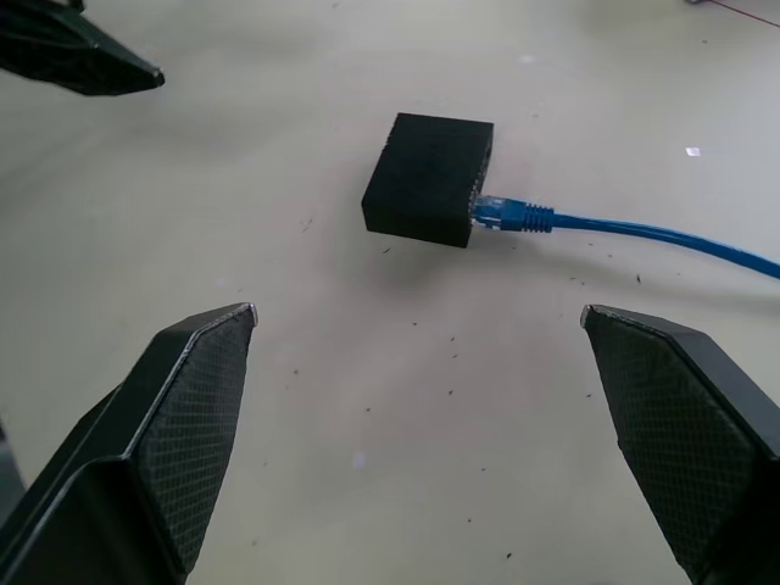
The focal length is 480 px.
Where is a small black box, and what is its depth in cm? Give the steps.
Position in the image: (423, 189)
Edge pixels: (377, 167), (481, 186)
Apparent size = √((481 − 377)² + (186 − 167)²) = 106 px
True size ≈ 4.3 cm
Depth = focal length × true size / apparent size = 480 × 4.3 / 106 = 19.5 cm
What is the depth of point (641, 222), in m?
0.187
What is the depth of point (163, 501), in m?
0.062
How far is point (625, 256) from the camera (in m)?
0.180
